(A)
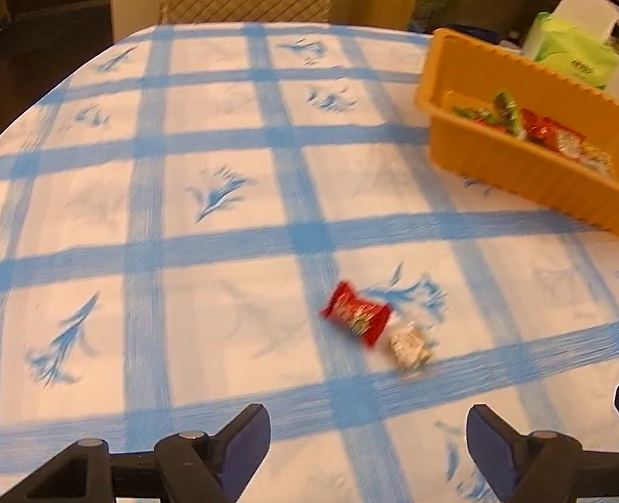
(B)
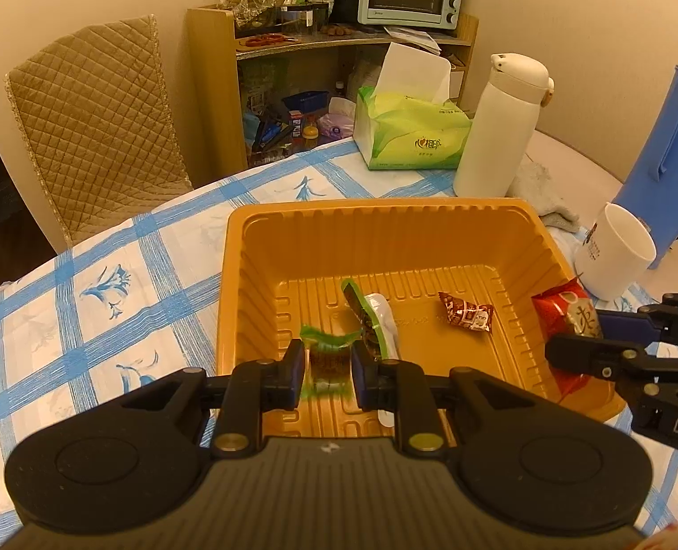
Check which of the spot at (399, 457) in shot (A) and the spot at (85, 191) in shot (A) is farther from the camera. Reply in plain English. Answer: The spot at (85, 191) in shot (A), it's more distant.
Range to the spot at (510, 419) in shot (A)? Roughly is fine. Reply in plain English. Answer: About 10 inches from the camera.
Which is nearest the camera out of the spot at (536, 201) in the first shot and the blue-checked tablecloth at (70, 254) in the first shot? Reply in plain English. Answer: Pretty sure it's the blue-checked tablecloth at (70, 254) in the first shot.
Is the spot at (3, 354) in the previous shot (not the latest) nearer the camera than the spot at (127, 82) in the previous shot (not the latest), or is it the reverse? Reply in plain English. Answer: That's the spot at (3, 354) in the previous shot (not the latest).
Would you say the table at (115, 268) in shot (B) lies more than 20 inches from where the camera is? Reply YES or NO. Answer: NO
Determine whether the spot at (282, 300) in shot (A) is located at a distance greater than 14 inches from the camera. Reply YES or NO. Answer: NO
